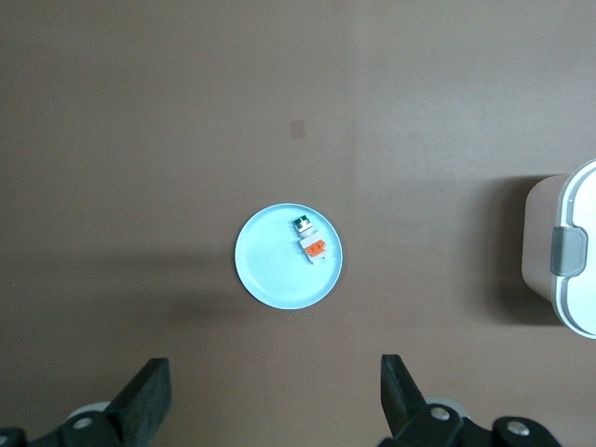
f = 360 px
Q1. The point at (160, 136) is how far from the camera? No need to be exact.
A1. The point at (160, 136) appears at a camera distance of 61 centimeters.

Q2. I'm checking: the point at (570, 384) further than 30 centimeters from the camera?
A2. yes

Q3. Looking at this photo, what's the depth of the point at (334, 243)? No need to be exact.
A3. As far as I can tell, the point at (334, 243) is 61 centimeters from the camera.

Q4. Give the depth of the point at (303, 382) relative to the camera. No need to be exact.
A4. The distance between the camera and the point at (303, 382) comes out to 66 centimeters.

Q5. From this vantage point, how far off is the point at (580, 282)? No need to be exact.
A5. In this image, the depth of the point at (580, 282) is roughly 47 centimeters.

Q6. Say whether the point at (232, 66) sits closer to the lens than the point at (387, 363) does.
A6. no

